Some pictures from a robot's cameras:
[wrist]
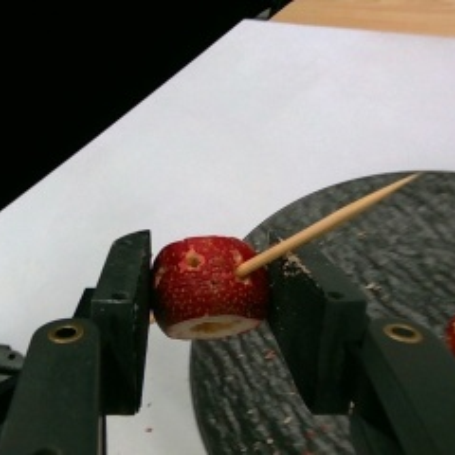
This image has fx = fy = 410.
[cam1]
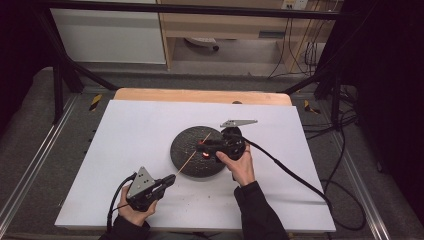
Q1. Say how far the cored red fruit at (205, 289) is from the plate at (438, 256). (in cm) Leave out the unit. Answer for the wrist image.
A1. 18.0

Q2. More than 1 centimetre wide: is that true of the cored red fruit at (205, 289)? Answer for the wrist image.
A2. yes

